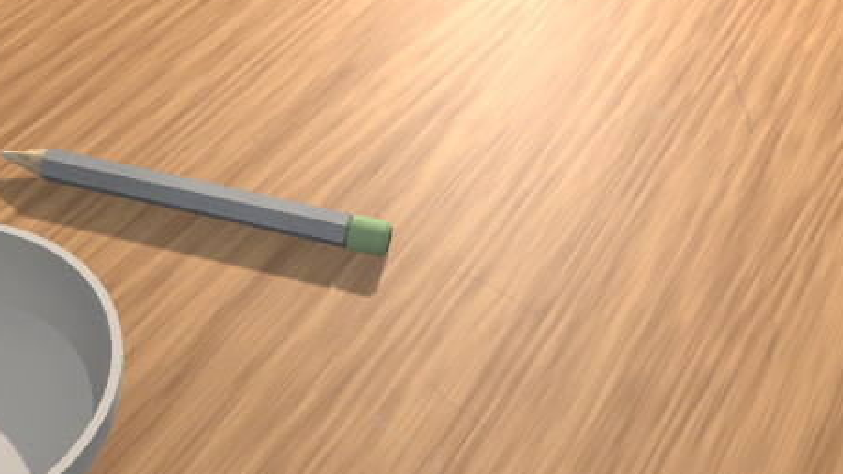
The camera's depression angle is 44°.
